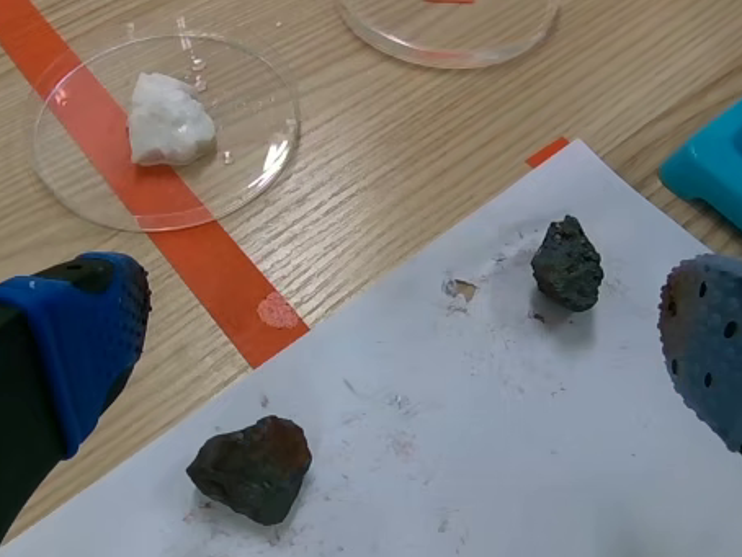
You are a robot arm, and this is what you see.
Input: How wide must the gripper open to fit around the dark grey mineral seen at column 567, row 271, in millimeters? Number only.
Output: 19
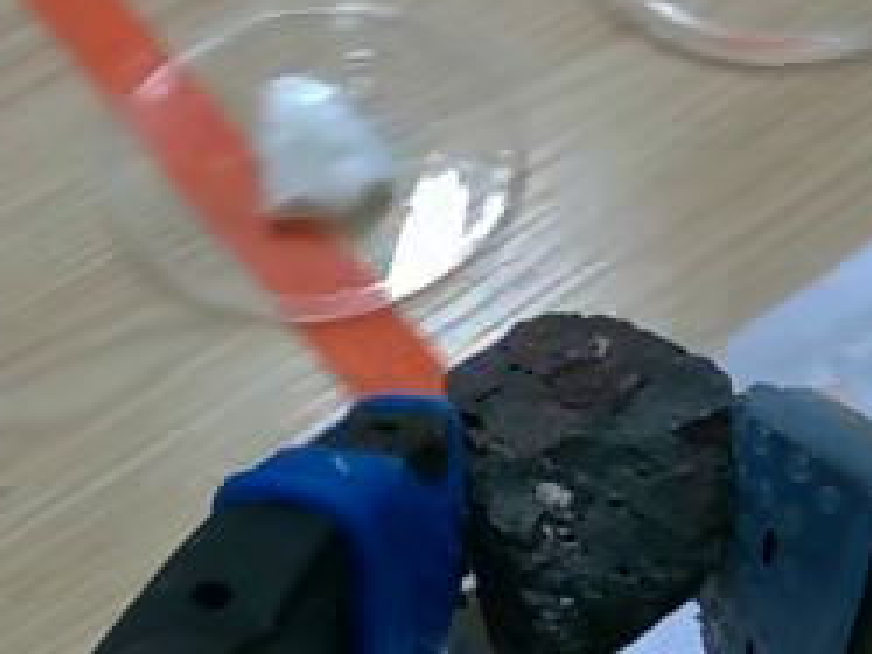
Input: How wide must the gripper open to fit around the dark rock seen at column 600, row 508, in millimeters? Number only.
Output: 23
